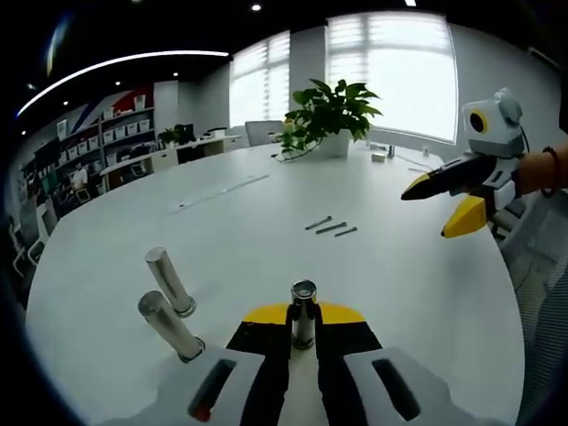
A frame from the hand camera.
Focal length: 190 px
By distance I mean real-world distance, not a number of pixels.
(1) Please compute the straight-line distance between the spot at pixel (440, 304) and the spot at pixel (228, 101). Answer in a sentence.
Solution: In the real scene, the spot at pixel (440, 304) and the spot at pixel (228, 101) are separated by 496.1 centimetres, point to point.
(2) Let me know the depth of the spot at pixel (332, 207). Answer in a sentence.
Solution: In camera coordinates, the spot at pixel (332, 207) has a depth of 33.7 centimetres.
(3) Is the camera more than 12 centimetres away from the spot at pixel (197, 242)?
Solution: Yes.
(4) If I'm looking through this camera, how far away is the spot at pixel (437, 141)? Answer in a sentence.
Solution: The spot at pixel (437, 141) is at a depth of 160.8 centimetres.
(5) What is the distance between the camera and the spot at pixel (354, 131)? Answer in a sentence.
Solution: The depth at the spot at pixel (354, 131) is 67.5 centimetres.
